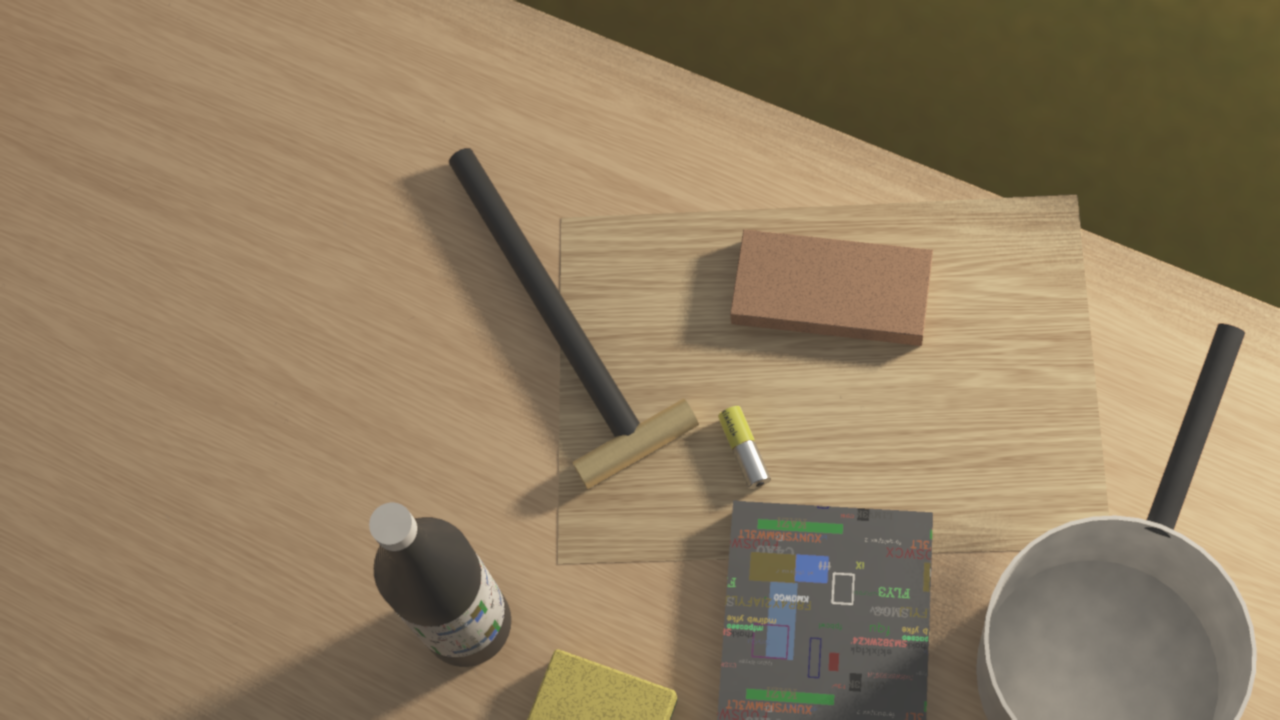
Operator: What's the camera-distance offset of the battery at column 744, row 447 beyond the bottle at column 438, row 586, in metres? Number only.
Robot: 0.21
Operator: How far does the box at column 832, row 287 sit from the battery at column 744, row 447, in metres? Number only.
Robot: 0.16
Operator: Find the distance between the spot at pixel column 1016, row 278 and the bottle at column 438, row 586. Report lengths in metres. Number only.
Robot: 0.60
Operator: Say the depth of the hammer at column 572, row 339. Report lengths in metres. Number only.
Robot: 1.63
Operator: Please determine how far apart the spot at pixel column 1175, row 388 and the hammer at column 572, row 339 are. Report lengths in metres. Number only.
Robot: 0.52
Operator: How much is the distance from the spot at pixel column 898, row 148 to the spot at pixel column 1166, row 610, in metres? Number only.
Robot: 0.86
